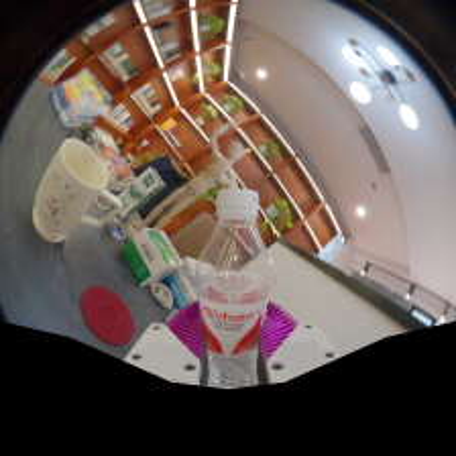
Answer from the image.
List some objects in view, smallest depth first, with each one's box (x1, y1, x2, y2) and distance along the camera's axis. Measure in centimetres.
red round coaster: [81, 285, 134, 346]; 16.9 cm
green white box: [122, 228, 183, 287]; 28.5 cm
wooden mannequin: [126, 122, 250, 238]; 36.1 cm
green white box: [118, 167, 165, 218]; 36.3 cm
green potted plant: [220, 94, 244, 114]; 201.2 cm
green potted plant: [195, 104, 218, 126]; 206.0 cm
green potted plant: [259, 138, 279, 159]; 214.8 cm
green potted plant: [261, 200, 293, 232]; 216.9 cm
green potted plant: [142, 151, 157, 163]; 219.2 cm
book: [165, 130, 181, 149]; 219.8 cm
wooden bookshelf: [55, 0, 338, 252]; 222.6 cm

